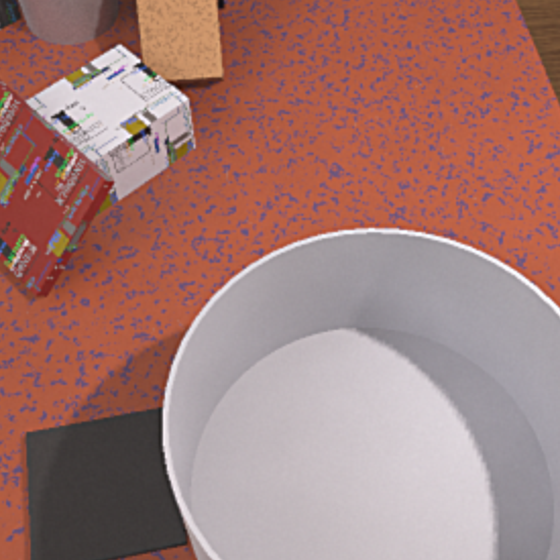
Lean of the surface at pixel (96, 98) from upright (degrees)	90°
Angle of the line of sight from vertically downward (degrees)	33°
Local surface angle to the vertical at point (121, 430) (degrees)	90°
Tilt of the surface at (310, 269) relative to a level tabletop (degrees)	90°
